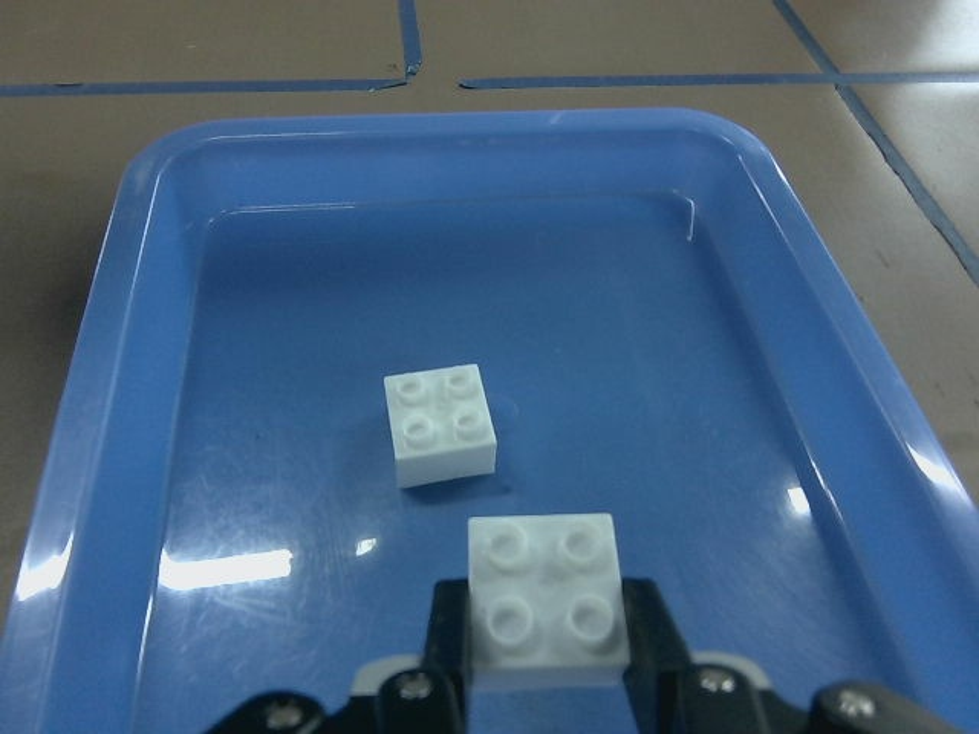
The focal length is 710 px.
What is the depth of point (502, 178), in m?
0.316
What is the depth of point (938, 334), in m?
0.289
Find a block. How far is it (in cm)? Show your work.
Location: (444, 436)
Opposite edges: (433, 371), (449, 480)
Size in the image = √((449 - 433)² + (480 - 371)²) = 110 px
Real size ≈ 3.6 cm
Depth = focal length · real size / size in the image = 710 · 3.6 / 110 = 23.2 cm
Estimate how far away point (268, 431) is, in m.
0.242
